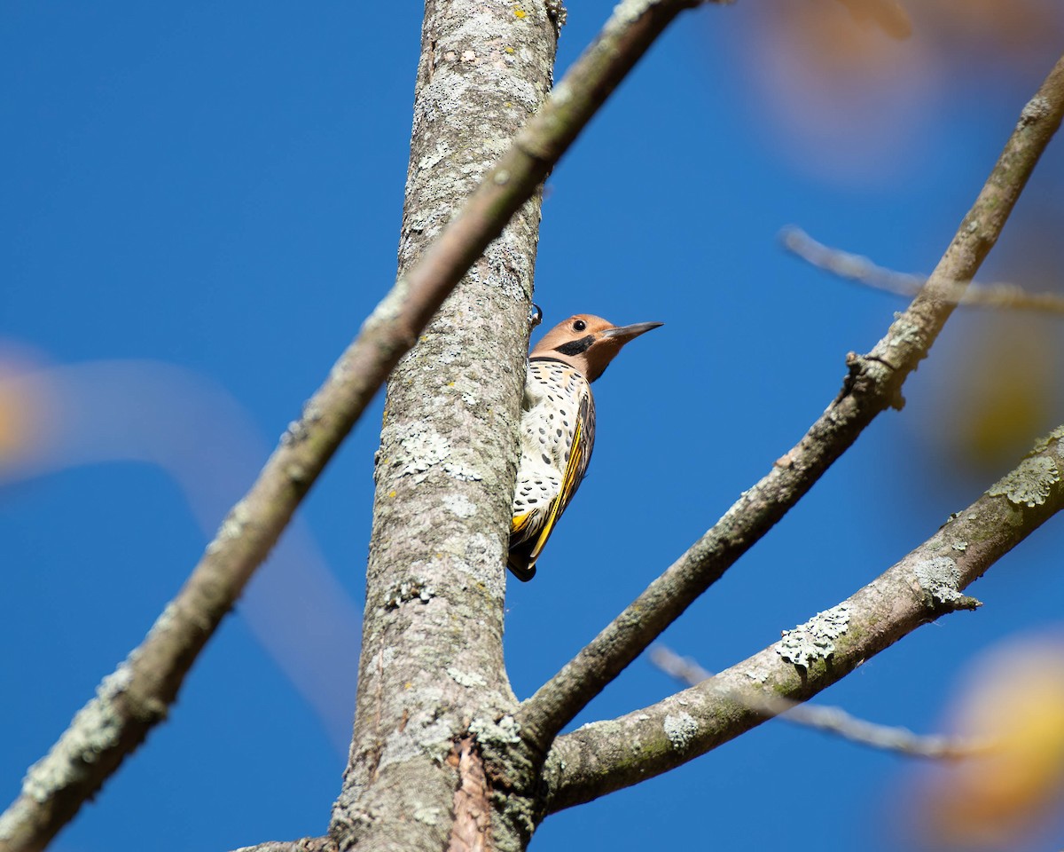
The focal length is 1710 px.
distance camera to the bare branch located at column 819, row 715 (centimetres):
109.4
